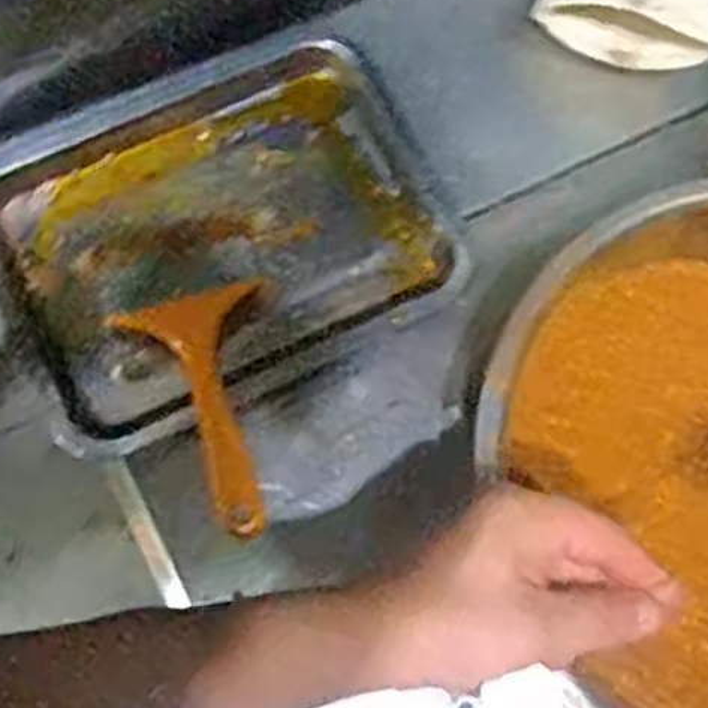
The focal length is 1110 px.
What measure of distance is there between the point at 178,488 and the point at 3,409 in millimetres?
108

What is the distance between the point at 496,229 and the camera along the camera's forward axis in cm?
68.7

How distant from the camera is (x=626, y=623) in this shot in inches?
17.32

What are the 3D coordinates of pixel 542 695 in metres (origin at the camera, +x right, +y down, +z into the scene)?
(0.103, 0.187, 0.623)

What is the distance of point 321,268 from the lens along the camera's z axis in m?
0.657

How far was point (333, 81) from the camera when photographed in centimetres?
68.4

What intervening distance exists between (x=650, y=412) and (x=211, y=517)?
0.255m

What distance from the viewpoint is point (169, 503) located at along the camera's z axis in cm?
62.8

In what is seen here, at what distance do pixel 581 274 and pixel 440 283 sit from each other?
99 millimetres

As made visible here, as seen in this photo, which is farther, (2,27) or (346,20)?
(346,20)

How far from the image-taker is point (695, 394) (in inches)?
25.55

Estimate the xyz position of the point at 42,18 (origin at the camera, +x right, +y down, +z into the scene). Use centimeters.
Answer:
(-17.7, -19.1, 61.9)

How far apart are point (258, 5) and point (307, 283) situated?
0.590 ft

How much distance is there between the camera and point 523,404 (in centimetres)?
59.8

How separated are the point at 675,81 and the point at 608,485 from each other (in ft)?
0.906

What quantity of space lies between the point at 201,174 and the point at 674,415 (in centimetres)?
31.2

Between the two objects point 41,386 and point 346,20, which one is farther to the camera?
point 346,20

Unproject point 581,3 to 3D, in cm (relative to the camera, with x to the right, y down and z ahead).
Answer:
(13.7, -21.0, 66.4)

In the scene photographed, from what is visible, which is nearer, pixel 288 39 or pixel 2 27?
pixel 2 27

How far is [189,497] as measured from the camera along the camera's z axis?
24.63 inches

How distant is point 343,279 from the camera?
66.0 centimetres
